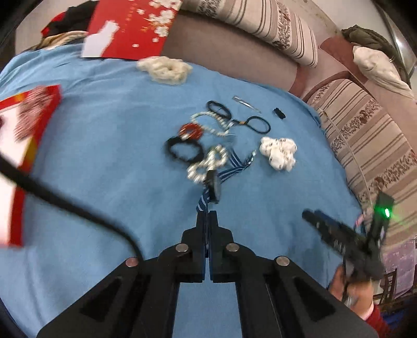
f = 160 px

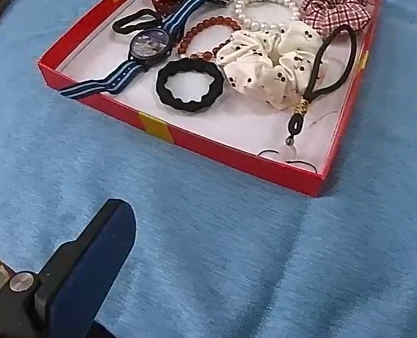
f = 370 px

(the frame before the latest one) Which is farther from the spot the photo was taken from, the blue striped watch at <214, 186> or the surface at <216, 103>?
surface at <216, 103>
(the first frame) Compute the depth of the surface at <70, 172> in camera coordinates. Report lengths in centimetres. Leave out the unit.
14.6
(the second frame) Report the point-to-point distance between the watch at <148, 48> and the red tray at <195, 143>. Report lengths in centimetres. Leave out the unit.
11.3
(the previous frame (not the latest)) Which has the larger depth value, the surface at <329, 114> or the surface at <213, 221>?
surface at <329, 114>
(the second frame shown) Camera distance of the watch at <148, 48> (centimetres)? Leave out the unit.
31.4
